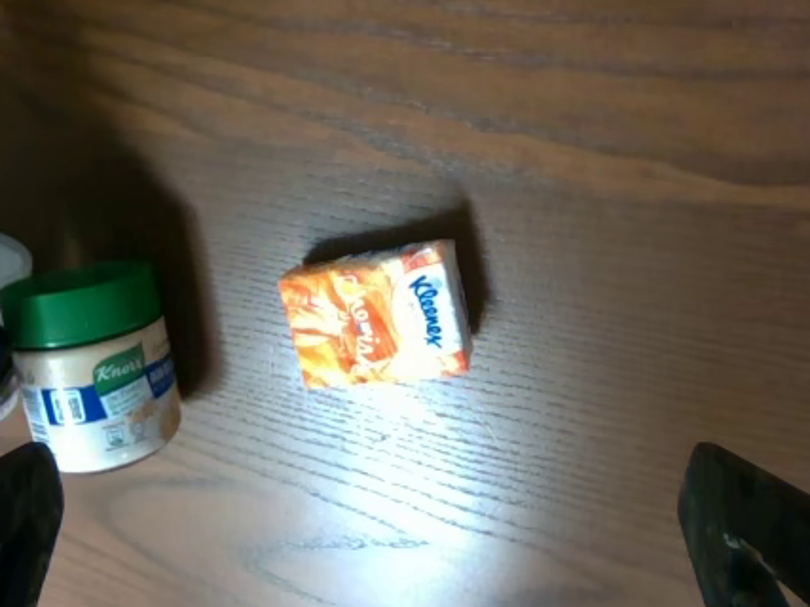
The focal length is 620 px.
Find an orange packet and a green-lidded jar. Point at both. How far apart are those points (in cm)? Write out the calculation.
Orange packet: at (374, 306), depth: about 24.6 cm
Green-lidded jar: at (78, 313), depth: about 25.1 cm
Offset in the image plane: about 12.1 cm
Depth offset = 25.1 - 24.6 = 0.5 cm
Distance = sqrt(offset in the image plane^2 + depth offset^2) = sqrt(12.1^2 + 0.5^2) = 12.1 cm
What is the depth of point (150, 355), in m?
0.270
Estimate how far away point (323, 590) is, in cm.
33.1
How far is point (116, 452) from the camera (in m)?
0.262
